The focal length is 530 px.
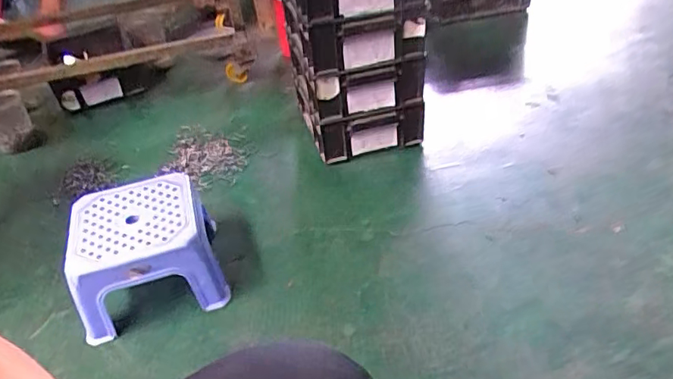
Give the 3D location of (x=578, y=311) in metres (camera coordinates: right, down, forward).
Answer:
(0.381, 0.191, 0.837)

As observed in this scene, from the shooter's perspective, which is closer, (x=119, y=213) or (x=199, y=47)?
(x=119, y=213)

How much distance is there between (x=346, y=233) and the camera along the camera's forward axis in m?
1.031

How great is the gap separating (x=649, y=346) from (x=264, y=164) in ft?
2.751

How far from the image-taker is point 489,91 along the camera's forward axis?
1344 mm

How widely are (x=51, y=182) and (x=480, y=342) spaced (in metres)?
1.053

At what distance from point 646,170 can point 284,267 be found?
0.739 m

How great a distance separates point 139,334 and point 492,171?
74.5cm

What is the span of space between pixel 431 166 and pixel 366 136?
0.523 feet

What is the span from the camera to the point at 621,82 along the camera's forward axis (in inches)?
52.72

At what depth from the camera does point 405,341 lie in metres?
0.853

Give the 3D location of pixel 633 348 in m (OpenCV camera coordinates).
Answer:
(0.434, 0.232, 0.777)

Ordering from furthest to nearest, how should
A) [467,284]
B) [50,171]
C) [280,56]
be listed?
[280,56] → [50,171] → [467,284]

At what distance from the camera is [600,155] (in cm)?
111.9

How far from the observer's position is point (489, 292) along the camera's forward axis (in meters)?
0.886

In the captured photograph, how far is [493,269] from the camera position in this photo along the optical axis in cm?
91.3

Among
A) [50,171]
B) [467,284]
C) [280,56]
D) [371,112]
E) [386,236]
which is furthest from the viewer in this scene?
[280,56]

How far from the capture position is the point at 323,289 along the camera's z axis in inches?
36.77

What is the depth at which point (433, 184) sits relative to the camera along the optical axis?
112.9 cm

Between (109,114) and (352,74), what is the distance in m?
0.751

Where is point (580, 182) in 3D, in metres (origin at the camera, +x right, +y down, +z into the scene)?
(0.487, -0.014, 1.065)

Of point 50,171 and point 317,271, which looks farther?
point 50,171

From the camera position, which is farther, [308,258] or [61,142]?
[61,142]
